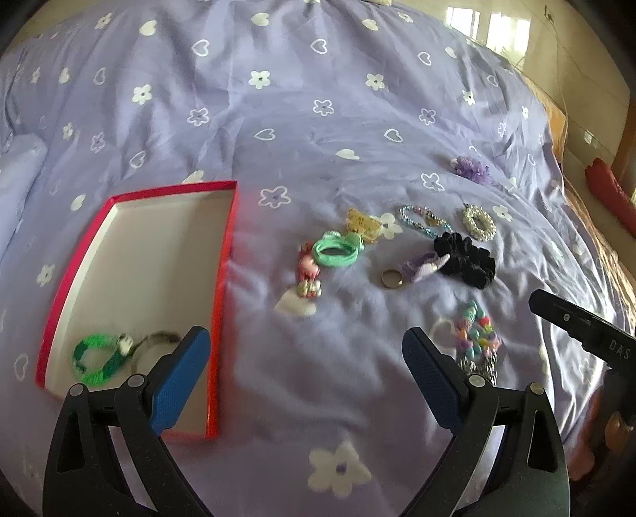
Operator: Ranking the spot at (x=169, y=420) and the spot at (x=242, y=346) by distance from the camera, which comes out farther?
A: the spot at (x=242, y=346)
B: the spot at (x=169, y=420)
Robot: A
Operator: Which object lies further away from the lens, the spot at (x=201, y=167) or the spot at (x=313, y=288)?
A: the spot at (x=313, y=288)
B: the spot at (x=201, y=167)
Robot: B
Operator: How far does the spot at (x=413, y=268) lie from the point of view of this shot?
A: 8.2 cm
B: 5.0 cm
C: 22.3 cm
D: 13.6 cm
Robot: C
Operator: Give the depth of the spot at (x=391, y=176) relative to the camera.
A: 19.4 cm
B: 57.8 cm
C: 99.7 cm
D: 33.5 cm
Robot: D
